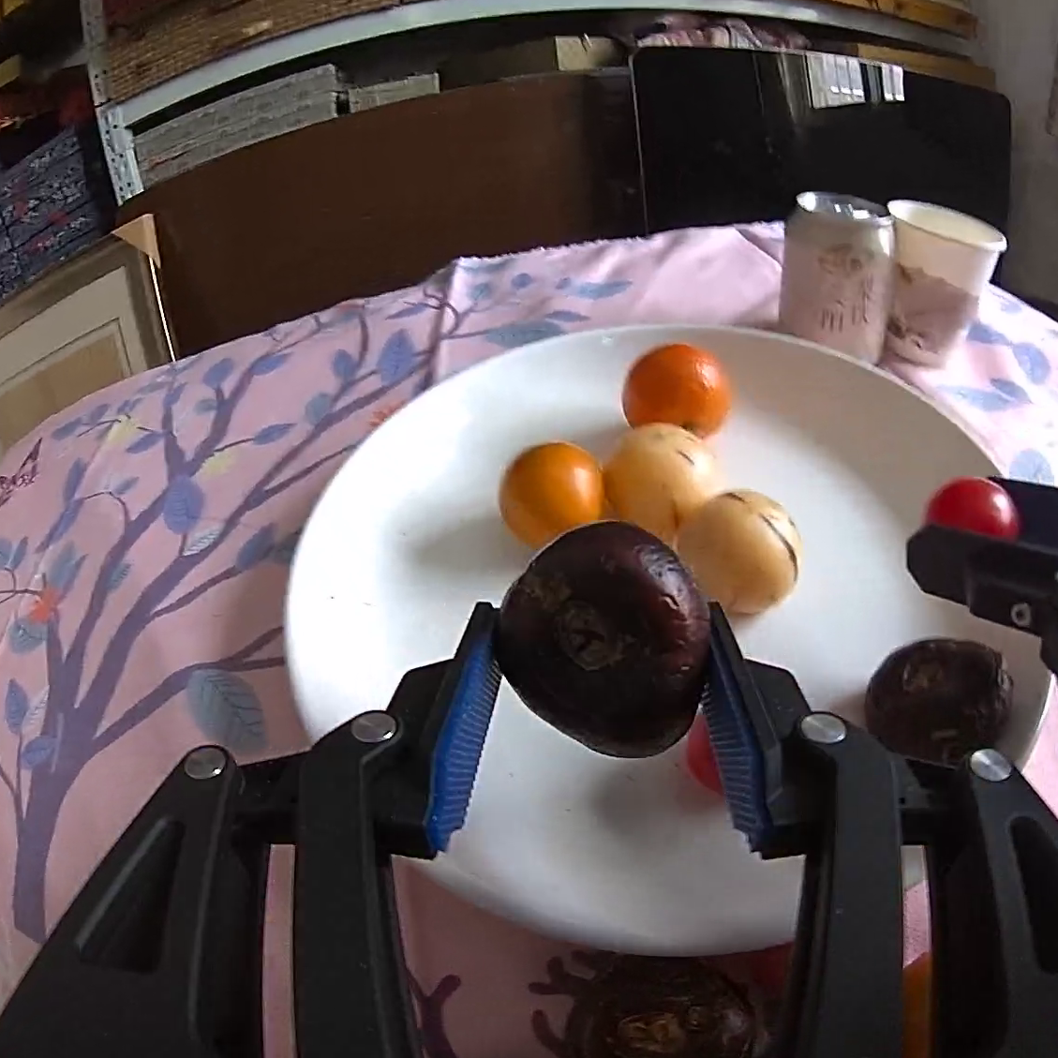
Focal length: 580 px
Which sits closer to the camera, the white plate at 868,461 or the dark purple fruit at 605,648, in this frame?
dark purple fruit
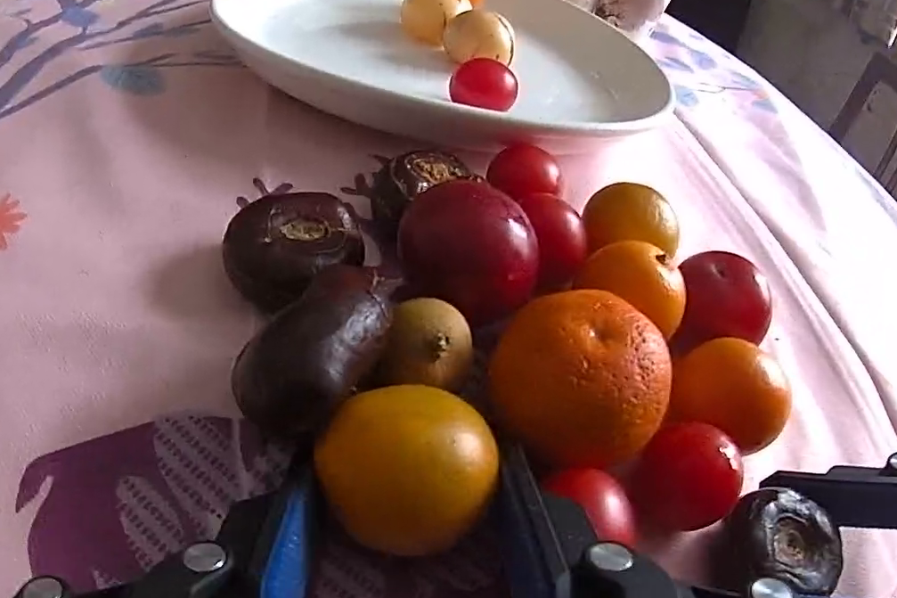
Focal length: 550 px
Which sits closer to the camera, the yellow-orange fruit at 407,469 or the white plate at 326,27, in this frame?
yellow-orange fruit
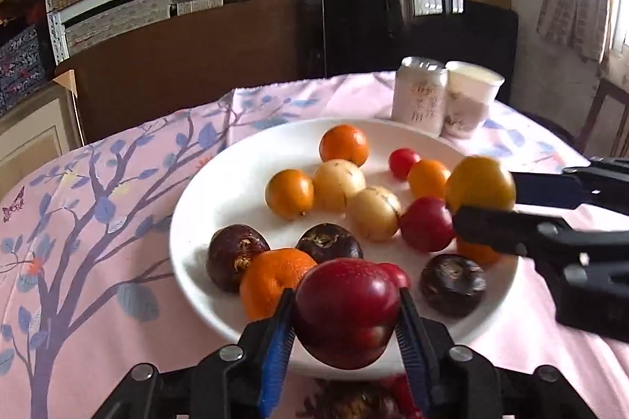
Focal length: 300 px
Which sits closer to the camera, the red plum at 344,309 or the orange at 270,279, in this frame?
red plum
